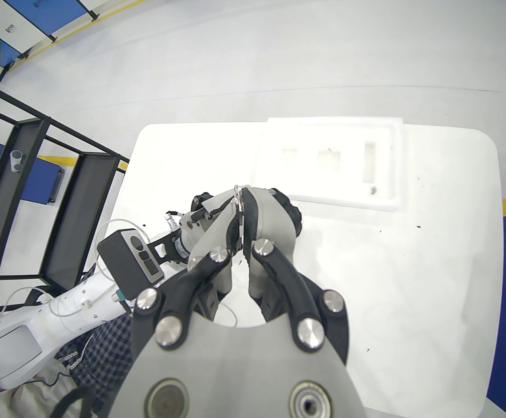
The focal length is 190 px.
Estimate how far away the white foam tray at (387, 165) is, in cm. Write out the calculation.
True size ≈ 31.9 cm
Opposite edges: (257, 160), (400, 164)
Size in pixels = √((400 − 257)² + (164 − 160)²) = 143 px
Depth = focal length × true size ÷ size in pixels = 190 × 31.9 ÷ 143 = 42.4 cm
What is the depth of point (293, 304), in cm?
6.4
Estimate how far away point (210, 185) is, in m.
0.545
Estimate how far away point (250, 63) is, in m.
1.474
